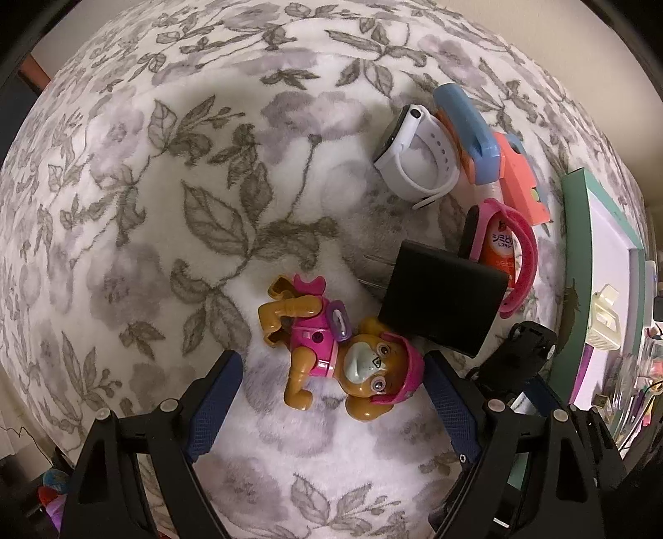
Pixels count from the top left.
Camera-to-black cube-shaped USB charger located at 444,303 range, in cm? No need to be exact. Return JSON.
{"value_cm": 10}

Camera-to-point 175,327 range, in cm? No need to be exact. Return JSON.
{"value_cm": 12}

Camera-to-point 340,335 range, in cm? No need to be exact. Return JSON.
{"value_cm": 10}

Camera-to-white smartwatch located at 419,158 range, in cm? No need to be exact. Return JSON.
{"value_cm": 14}

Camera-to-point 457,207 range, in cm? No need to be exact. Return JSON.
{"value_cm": 14}

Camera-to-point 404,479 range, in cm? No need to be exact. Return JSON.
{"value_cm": 13}

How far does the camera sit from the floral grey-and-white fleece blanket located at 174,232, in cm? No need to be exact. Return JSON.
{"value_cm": 12}

